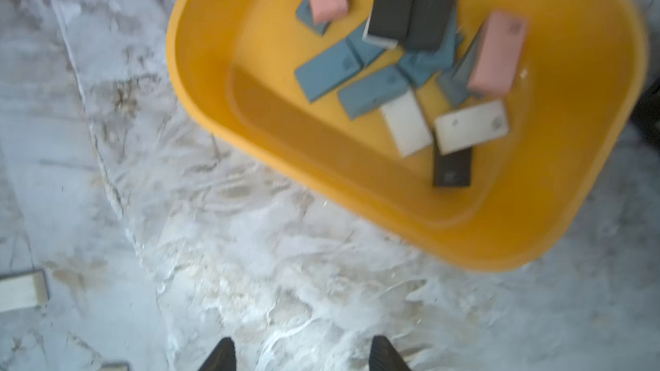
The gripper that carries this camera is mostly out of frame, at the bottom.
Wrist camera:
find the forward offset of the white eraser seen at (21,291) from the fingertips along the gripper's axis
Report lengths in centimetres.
The gripper's remaining advance to be level with the white eraser seen at (21,291) is 10.3 centimetres.
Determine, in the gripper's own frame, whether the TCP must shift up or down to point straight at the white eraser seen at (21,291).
In the gripper's frame, the vertical direction toward the white eraser seen at (21,291) is down.
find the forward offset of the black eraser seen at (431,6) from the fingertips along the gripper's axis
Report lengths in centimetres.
The gripper's remaining advance to be level with the black eraser seen at (431,6) is 14.4 centimetres.
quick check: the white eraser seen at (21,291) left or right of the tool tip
With respect to the fingers, the white eraser seen at (21,291) is located on the left.
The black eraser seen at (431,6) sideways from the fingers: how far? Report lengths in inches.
Lining my fingers up with the black eraser seen at (431,6) takes a sideways move of 3.2 inches to the right.
